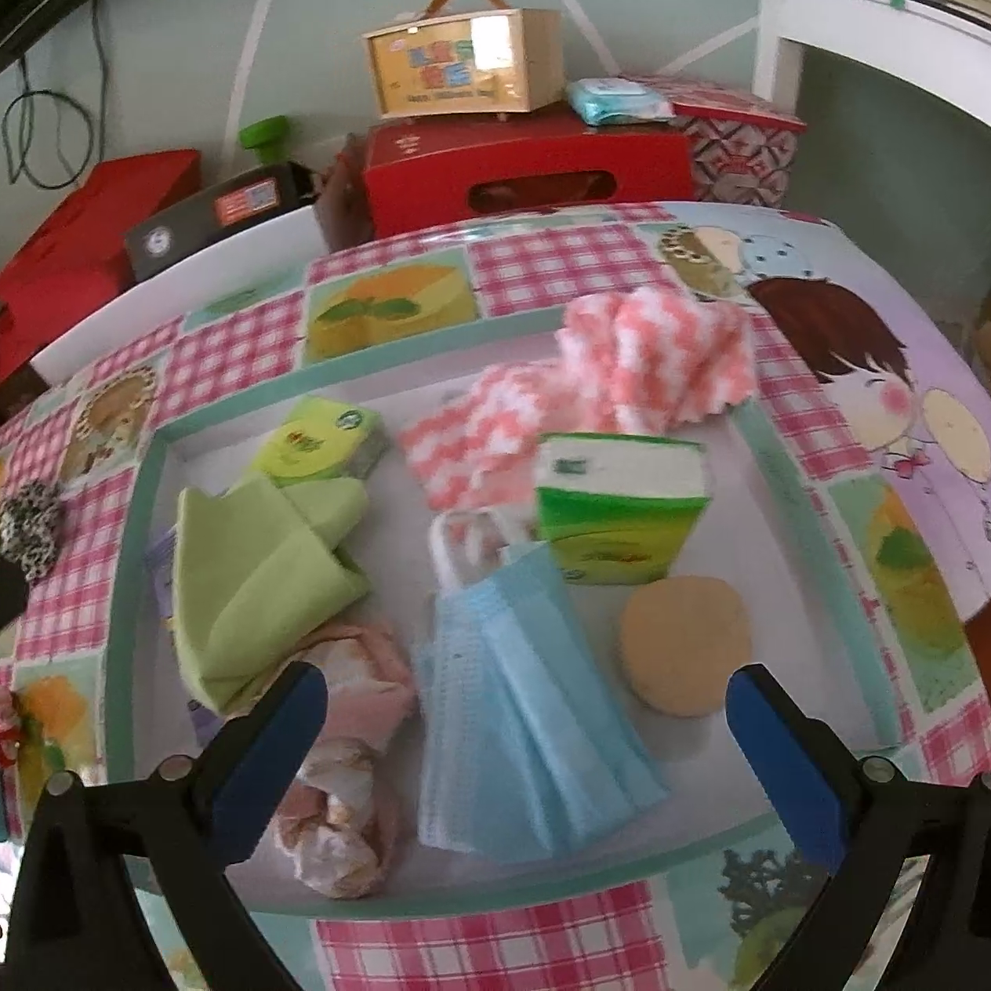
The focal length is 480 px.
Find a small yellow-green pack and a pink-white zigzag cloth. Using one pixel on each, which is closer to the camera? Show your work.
Small yellow-green pack: at (620, 504), depth ≈ 12.4 cm
Pink-white zigzag cloth: at (646, 362), depth ≈ 17.1 cm
Depths: 12.4 < 17.1
Answer: small yellow-green pack
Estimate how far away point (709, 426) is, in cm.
20.5
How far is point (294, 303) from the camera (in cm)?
29.1
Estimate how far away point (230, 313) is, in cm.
29.7
